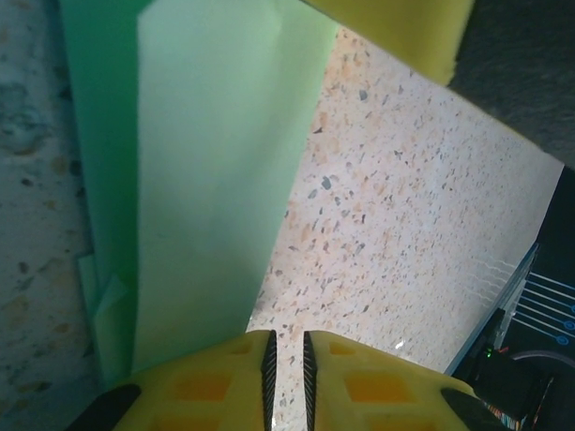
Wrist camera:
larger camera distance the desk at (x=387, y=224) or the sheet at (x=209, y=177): desk
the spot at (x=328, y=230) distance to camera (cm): 11.2
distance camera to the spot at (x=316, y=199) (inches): 4.0
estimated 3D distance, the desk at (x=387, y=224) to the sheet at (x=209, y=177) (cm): 9.2
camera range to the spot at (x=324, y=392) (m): 0.061
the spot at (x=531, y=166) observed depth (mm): 335
